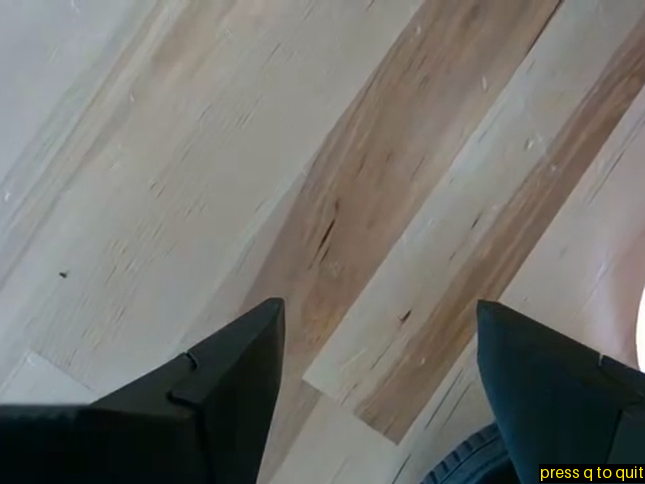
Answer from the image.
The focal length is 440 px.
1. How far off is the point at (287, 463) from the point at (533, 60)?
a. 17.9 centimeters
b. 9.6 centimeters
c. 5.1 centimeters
a.
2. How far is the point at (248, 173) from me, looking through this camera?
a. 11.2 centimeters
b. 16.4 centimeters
b.
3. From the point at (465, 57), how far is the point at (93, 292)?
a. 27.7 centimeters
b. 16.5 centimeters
b.
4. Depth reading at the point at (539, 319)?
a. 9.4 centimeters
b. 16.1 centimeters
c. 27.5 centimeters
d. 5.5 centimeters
b.
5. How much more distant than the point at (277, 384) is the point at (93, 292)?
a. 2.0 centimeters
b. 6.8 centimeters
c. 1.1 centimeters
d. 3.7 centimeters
b.
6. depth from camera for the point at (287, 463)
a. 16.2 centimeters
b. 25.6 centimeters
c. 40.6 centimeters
a.
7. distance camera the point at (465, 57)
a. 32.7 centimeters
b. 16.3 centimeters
b.
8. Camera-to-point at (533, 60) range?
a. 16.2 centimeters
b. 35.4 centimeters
a.
